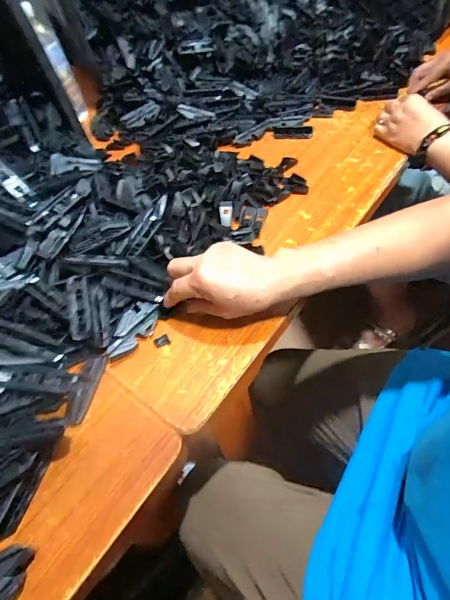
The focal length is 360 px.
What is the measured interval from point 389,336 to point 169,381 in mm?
742

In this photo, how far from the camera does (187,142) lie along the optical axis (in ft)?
2.070

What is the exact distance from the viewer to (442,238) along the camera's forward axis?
326mm

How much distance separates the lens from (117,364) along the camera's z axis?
42.8 cm

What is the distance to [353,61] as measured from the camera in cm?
72.7

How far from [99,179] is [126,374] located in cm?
29.7

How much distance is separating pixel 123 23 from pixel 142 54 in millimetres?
82

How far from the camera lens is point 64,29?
0.699 m

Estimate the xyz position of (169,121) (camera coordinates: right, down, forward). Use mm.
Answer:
(-105, -344, 680)

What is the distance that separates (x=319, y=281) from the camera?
0.363 meters

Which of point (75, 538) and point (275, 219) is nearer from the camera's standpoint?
point (75, 538)

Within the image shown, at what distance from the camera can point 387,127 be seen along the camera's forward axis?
0.581 meters

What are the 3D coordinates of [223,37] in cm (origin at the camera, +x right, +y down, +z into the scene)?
(-0.2, -58.6, 77.0)

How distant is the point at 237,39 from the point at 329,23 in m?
0.214

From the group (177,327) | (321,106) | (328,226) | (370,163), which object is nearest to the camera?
(177,327)

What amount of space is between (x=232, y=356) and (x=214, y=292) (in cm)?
8.0

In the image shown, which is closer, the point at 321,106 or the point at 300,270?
the point at 300,270

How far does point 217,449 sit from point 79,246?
361 mm

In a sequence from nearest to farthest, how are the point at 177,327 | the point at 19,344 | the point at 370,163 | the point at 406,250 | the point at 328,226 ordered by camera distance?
the point at 406,250 < the point at 19,344 < the point at 177,327 < the point at 328,226 < the point at 370,163

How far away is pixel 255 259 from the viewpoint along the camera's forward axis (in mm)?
387

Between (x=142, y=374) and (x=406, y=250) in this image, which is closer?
(x=406, y=250)

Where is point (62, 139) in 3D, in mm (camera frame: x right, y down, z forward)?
(-241, -241, 543)

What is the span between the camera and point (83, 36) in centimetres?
70.2
